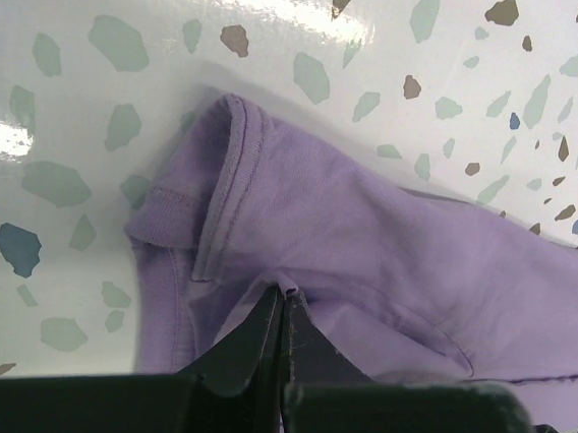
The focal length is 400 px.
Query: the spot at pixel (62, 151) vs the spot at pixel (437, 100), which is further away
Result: The spot at pixel (437, 100).
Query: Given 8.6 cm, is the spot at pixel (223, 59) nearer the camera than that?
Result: No.
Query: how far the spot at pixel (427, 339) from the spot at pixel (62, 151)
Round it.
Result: 22 cm.
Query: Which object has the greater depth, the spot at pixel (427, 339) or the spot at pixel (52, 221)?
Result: The spot at pixel (427, 339).
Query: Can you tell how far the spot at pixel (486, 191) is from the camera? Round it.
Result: 22 cm.
